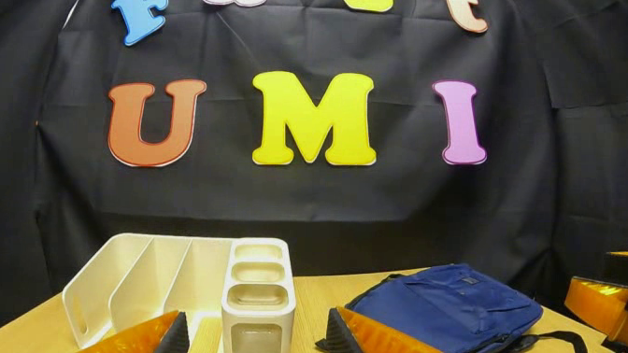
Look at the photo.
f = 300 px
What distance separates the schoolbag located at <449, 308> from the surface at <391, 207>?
~44.4cm
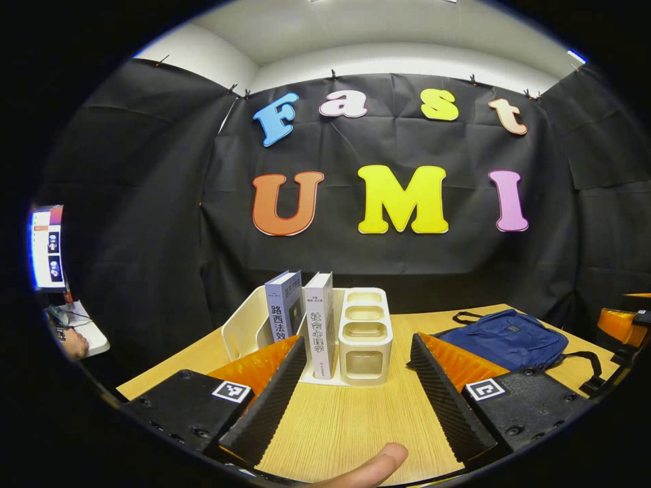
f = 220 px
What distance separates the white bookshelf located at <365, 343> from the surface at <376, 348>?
~2.2cm
